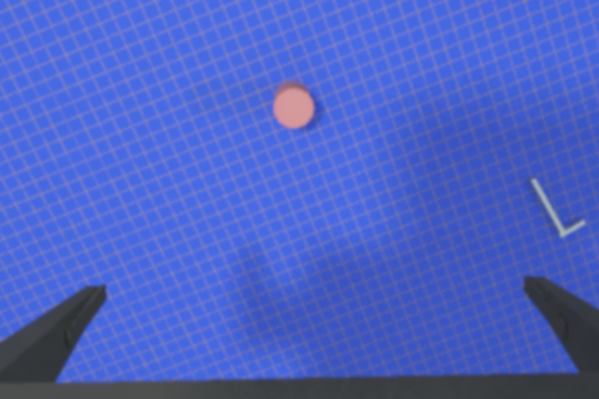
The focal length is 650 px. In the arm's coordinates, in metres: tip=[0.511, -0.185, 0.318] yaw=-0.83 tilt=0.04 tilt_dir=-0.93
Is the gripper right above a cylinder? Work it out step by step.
Cylinder: at (294, 105)
Spot straight below the gripper: (296, 131)
Error right in the image ≈ -0.002 m
Error up in the image ≈ 0.020 m
Image right, in the arm's axes = (cos(yaw), sin(yaw)) = (cos(-0.83), sin(-0.83)) = (0.675, -0.738)
Image up, in the arm's axes = (-sin(yaw), cos(yaw)) = (0.738, 0.675)
Move = error right × image right + error up × image up = -0.002 × (0.675, -0.738) + 0.020 × (0.738, 0.675) = (0.013, 0.015) m
Target = tip + move = (0.511, -0.185) + (0.013, 0.015) = (0.524, -0.170) m
Length of the move = √(0.013² + 0.015²) = 0.01985 m
Lined up (within 0.02 m)? 0.01985 < 0.02, so yes
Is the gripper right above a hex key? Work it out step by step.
Hex key: at (552, 213)
Spot straight below the gripper: (296, 131)
Error right in the image ≈ 0.149 m
Error up in the image ≈ -0.052 m
Image right, in the arm's axes = (cos(yaw), sin(yaw)) = (cos(-0.83), sin(-0.83)) = (0.675, -0.738)
Image up, in the arm's axes = (-sin(yaw), cos(yaw)) = (0.738, 0.675)
Move = error right × image right + error up × image up = 0.149 × (0.675, -0.738) + (-0.052) × (0.738, 0.675) = (0.062, -0.145) m
Target = tip + move = (0.511, -0.185) + (0.062, -0.145) = (0.573, -0.330) m
Length of the move = √(0.062² + (-0.145)²) = 0.158 m
Lined up (within 0.02 m)? 0.158 ≥ 0.02, so no
